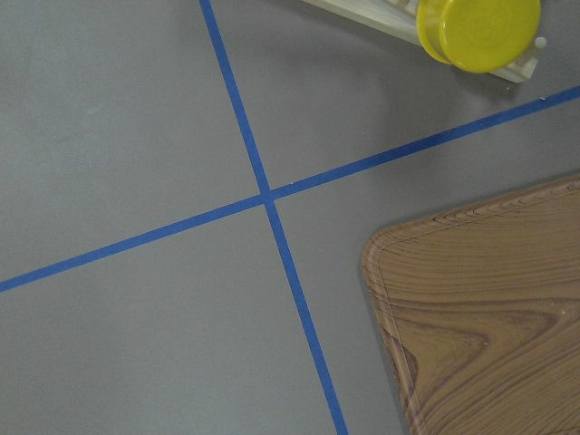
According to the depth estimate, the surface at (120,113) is 426mm from the camera.
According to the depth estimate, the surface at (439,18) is 293mm from the camera.
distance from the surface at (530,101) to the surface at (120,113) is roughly 391mm
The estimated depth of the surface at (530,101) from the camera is 378mm.
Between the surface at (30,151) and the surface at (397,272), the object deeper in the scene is the surface at (30,151).
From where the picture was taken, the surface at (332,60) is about 401mm away.
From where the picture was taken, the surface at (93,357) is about 425mm away.
